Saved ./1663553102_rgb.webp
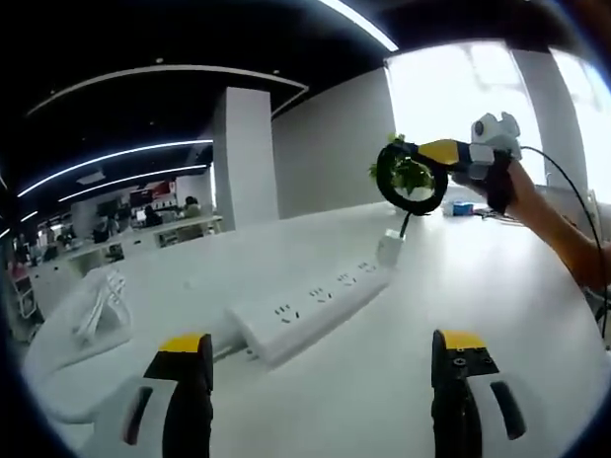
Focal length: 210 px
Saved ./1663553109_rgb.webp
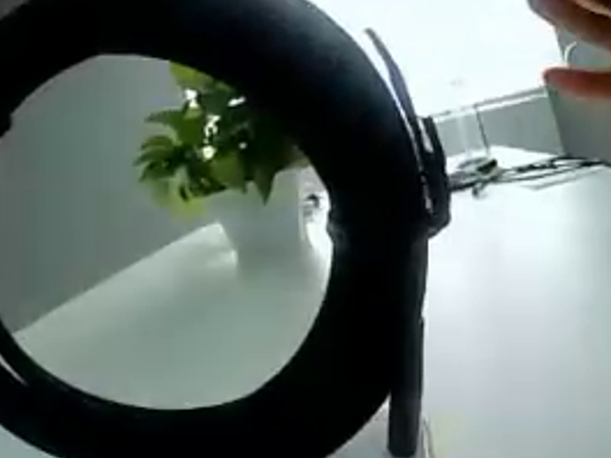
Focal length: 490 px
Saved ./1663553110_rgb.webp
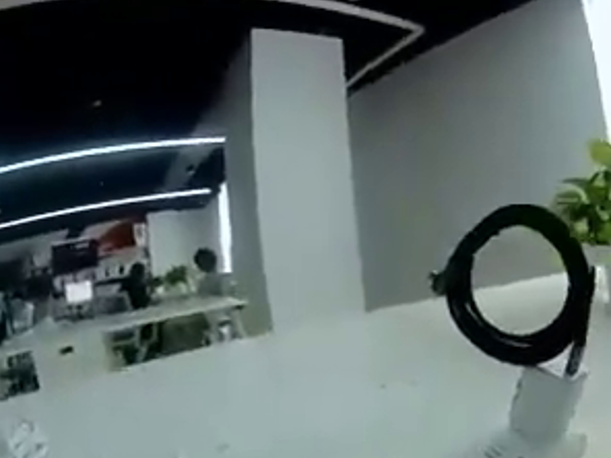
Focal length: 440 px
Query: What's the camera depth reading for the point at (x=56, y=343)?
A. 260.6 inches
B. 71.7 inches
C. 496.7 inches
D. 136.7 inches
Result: B
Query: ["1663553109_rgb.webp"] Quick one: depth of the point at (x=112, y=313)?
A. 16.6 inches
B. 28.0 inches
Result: B
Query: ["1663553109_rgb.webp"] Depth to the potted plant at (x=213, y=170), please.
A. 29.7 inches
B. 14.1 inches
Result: A
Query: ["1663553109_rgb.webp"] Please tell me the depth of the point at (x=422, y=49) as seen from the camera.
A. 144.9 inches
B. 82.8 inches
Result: B
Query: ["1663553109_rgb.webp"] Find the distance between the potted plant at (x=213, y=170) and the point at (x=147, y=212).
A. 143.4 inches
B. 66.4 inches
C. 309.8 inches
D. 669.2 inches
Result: B
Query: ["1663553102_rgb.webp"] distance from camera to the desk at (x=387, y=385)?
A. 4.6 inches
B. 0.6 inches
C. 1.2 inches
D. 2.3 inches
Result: A
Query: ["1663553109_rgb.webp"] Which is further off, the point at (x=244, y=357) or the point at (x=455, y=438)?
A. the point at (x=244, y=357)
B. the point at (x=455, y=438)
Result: A
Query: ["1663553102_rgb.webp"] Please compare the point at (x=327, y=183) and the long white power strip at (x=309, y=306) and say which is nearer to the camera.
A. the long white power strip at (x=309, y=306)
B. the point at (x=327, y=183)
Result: A
